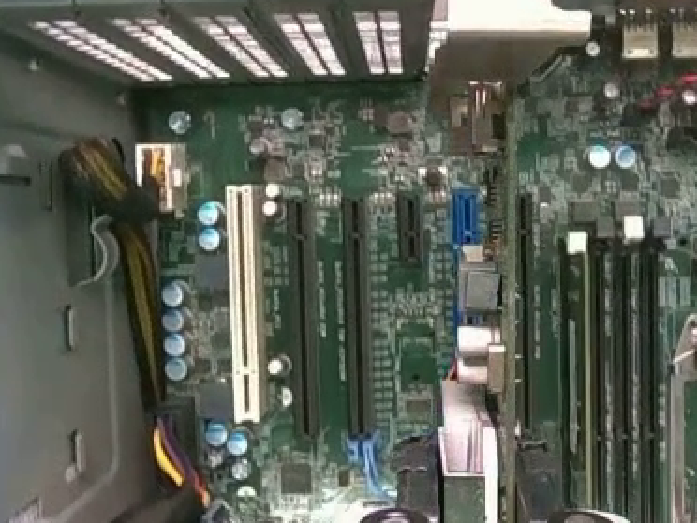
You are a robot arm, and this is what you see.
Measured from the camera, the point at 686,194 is 27 centimetres away.
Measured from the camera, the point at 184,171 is 28 centimetres away.
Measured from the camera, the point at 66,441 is 23 centimetres away.
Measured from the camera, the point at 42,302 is 22 centimetres away.
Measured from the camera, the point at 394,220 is 28 centimetres away.
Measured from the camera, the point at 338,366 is 28 centimetres away.
